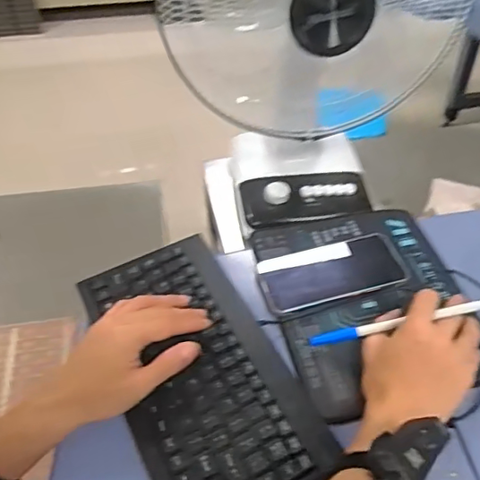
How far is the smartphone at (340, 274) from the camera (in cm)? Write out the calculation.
Edges: (263, 291), (394, 257)
Real span across the view ≈ 15.1 cm
Span in the image = √((394 - 263)² + (291 - 257)²) = 135 px
Focal length ≈ 540 px
Depth = focal length × real span / span in the image = 540 × 15.1 / 135 = 60.4 cm
